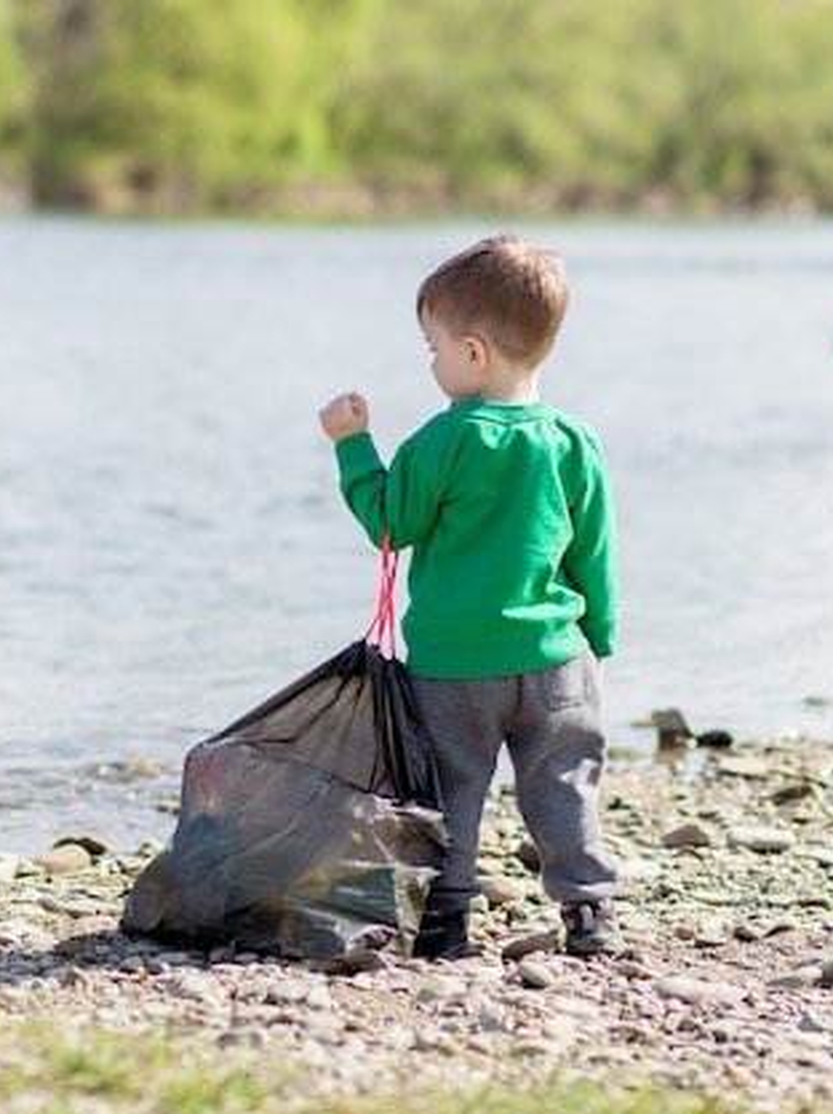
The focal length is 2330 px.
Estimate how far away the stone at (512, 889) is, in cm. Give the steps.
Endpoints: (481, 893), (536, 890)
Physical size ≈ 18.5 cm
Size in pixels = √((536 - 481)² + (893 - 890)²) = 55 px
Depth = focal length · physical size / size in pixels = 2330 · 18.5 / 55 = 783.7 cm
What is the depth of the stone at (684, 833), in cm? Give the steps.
Endpoints: (661, 837), (712, 834)
Physical size ≈ 19.2 cm
Size in pixels = √((712 - 661)² + (837 - 834)²) = 51 px
Depth = focal length · physical size / size in pixels = 2330 · 19.2 / 51 = 877.2 cm
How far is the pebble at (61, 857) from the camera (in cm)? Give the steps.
Endpoints: (37, 864), (89, 854)
Physical size ≈ 19.9 cm
Size in pixels = √((89 - 37)² + (864 - 854)²) = 53 px
Depth = focal length · physical size / size in pixels = 2330 · 19.9 / 53 = 874.8 cm
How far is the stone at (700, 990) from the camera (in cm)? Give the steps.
Endpoints: (654, 985), (743, 998)
Physical size ≈ 24.4 cm
Size in pixels = √((743 - 654)² + (998 - 985)²) = 90 px
Depth = focal length · physical size / size in pixels = 2330 · 24.4 / 90 = 631.7 cm
